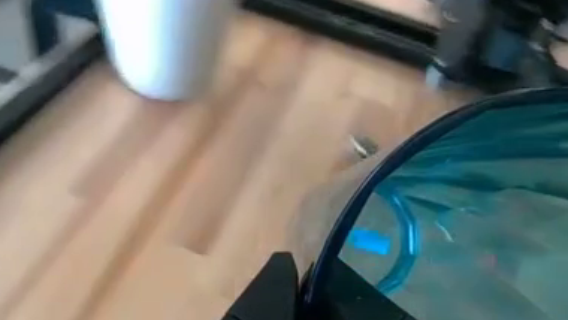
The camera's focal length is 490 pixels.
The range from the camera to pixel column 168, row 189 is 37.4 cm.
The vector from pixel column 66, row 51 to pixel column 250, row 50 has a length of 18.6 cm.
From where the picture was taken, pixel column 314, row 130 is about 45.6 cm away.
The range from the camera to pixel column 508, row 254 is 14.8 cm.
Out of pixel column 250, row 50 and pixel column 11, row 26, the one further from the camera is pixel column 11, row 26.
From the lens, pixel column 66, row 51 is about 44.6 cm away.
